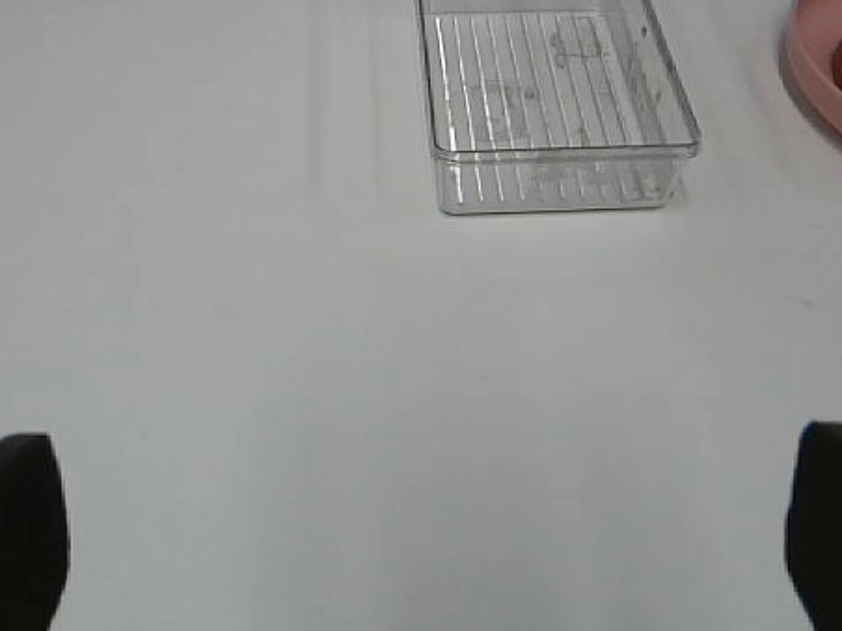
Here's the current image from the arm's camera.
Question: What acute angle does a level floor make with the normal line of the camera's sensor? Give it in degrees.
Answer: 54

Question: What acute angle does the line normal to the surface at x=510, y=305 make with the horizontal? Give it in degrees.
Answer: 90

